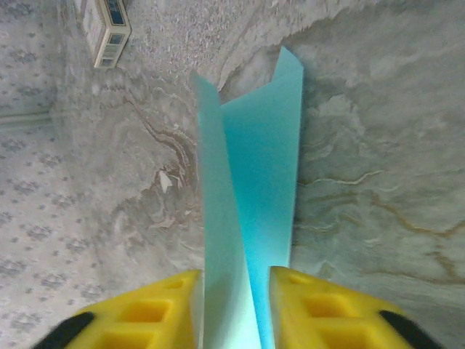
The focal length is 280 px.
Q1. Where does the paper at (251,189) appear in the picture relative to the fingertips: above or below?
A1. above

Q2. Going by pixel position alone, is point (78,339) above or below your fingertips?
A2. below

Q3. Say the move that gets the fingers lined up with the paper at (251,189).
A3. right: 0.7 centimeters, up: 0.9 centimeters

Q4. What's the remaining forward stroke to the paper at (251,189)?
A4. 4.7 centimeters

